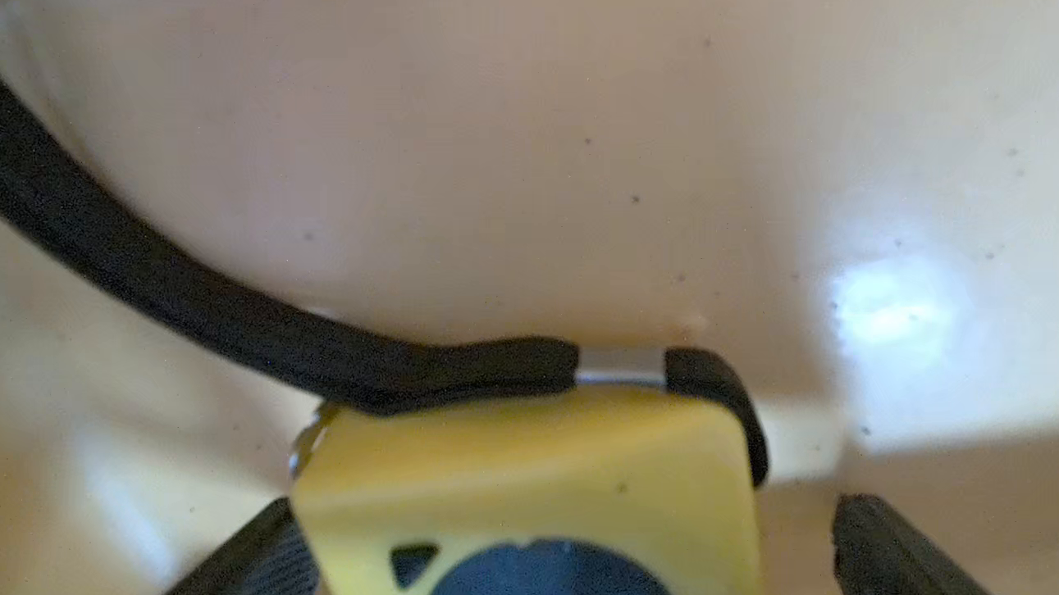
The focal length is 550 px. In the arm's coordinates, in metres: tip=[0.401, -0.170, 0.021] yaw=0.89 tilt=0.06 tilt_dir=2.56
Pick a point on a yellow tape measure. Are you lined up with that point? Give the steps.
Yellow tape measure: at (536, 563)
Where the gripper would land: (561, 536)
Error right in the image ≈ -0.003 m
Error up in the image ≈ 0.015 m (measured parallel to the ground, though from here the point appears below the landing spot)
Image right, in the arm's axes = (cos(yaw), sin(yaw)) = (cos(0.89), sin(0.89)) = (0.629, 0.777)
Image up, in the arm's axes = (-sin(yaw), cos(yaw)) = (-0.777, 0.629)
Move = error right × image right + error up × image up = -0.003 × (0.629, 0.777) + 0.015 × (-0.777, 0.629) = (-0.014, 0.007) m
New position = tip + move = (0.401, -0.170) + (-0.014, 0.007) = (0.387, -0.163) m
Length of the move = √((-0.014)² + 0.007²) = 0.016 m
Lined up (within 0.02 m)? 0.016 < 0.02, so yes
